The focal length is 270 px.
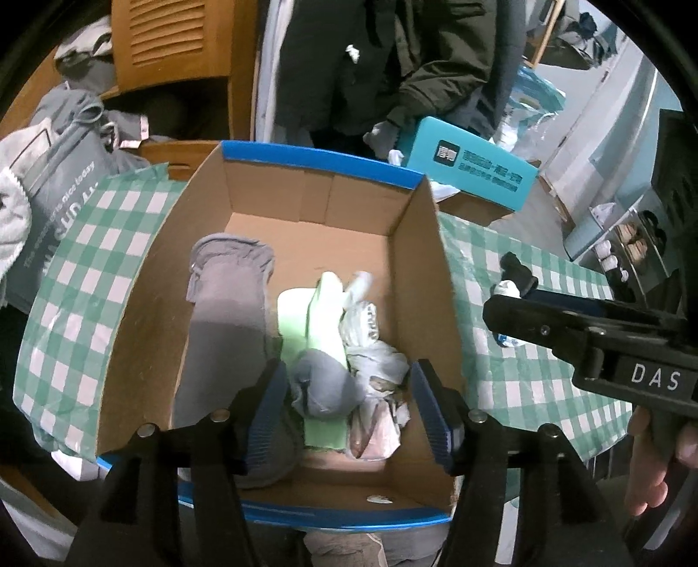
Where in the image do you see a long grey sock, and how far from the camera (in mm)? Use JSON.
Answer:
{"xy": [227, 314], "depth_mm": 173}

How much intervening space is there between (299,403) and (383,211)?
23.0 cm

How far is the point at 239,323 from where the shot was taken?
0.576 ft

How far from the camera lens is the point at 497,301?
4.46 inches

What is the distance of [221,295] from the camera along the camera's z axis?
0.581ft

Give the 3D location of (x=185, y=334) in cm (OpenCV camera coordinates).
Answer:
(-15.9, 3.9, 22.6)

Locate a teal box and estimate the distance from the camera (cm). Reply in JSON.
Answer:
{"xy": [471, 170], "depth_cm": 50.0}

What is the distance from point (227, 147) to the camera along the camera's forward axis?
23.2 cm

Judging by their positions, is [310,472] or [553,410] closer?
[310,472]

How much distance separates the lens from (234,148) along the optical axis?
0.233 m

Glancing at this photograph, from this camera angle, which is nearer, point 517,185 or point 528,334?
point 528,334

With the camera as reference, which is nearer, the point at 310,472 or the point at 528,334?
the point at 528,334

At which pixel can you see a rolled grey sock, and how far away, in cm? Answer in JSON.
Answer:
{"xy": [325, 388], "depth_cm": 18.9}

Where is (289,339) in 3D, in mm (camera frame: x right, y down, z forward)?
(-55, 43, 249)

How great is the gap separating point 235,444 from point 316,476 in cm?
18.3

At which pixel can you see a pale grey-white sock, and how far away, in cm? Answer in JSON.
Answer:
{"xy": [371, 345], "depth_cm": 23.4}

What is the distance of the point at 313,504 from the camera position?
0.135 metres

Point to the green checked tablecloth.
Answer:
[87, 271]

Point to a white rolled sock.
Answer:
[506,290]

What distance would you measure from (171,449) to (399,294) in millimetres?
260

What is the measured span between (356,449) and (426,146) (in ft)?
1.736

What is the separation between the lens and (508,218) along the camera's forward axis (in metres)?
1.095

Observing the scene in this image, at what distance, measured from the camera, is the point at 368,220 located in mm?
322
